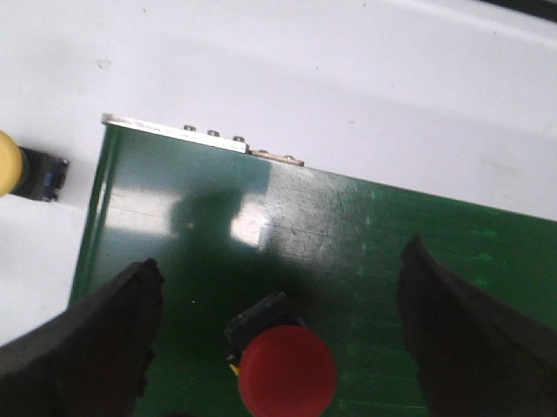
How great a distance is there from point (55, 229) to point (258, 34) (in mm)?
197

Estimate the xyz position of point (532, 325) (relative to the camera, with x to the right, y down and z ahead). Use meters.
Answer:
(0.047, 0.025, 0.080)

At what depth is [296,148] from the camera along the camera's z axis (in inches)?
12.37

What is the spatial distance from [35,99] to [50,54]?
0.107 ft

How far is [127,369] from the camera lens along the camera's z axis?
104 millimetres

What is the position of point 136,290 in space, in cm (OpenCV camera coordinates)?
(-3.7, 2.6, 11.0)

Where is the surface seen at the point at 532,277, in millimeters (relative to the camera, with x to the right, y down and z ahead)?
(154, 54, 263)

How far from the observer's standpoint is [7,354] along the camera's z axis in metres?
0.07

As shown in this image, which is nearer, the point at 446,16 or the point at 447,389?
the point at 447,389

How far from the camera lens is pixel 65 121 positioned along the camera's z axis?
0.953 ft

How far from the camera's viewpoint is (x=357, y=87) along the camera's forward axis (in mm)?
324

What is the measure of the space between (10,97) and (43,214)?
8.1cm

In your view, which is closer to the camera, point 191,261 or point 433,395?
point 433,395

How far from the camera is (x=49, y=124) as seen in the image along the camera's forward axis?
0.29 m

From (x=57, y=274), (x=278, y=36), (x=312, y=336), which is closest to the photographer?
(x=312, y=336)

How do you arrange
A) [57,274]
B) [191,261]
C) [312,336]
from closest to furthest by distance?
[312,336] → [191,261] → [57,274]

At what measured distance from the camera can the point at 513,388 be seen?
75 mm

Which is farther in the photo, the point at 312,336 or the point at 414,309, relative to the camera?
the point at 312,336

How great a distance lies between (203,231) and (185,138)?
0.171 feet

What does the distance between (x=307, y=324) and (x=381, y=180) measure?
0.431ft

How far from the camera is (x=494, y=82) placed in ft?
1.12

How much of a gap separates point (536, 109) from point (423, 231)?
177 mm

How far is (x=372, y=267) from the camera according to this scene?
0.25m
